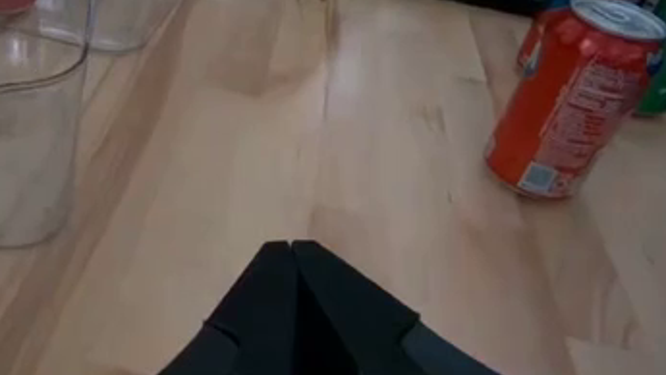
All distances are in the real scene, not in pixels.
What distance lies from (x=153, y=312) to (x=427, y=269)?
0.517 feet

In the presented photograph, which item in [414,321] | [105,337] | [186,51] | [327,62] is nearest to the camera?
[414,321]

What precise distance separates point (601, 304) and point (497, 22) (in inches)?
14.74

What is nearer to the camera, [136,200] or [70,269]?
[70,269]

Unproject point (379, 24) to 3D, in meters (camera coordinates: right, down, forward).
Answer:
(0.042, -0.156, 0.609)

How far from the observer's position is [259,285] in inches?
3.39

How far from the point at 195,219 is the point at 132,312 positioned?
0.074 metres

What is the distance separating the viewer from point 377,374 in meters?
0.065

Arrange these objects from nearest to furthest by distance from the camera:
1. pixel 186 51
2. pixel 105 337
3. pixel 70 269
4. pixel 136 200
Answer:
1. pixel 105 337
2. pixel 70 269
3. pixel 136 200
4. pixel 186 51

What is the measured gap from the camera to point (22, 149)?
32.0 centimetres

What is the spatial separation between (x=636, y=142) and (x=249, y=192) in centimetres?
33.5

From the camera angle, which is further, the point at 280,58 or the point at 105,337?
the point at 280,58

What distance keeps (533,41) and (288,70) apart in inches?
8.57

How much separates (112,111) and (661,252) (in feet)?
1.204

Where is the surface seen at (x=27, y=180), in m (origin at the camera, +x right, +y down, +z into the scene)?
(-0.173, -0.003, 0.332)

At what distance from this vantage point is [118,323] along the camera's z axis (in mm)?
287

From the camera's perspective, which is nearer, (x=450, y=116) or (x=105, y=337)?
(x=105, y=337)

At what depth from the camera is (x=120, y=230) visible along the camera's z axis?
1.082 feet

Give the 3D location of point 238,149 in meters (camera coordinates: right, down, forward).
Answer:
(-0.063, -0.025, 0.409)

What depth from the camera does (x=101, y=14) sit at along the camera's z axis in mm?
501

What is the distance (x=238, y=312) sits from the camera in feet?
0.253

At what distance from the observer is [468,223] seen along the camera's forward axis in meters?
0.410

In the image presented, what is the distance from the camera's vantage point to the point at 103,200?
1.128ft
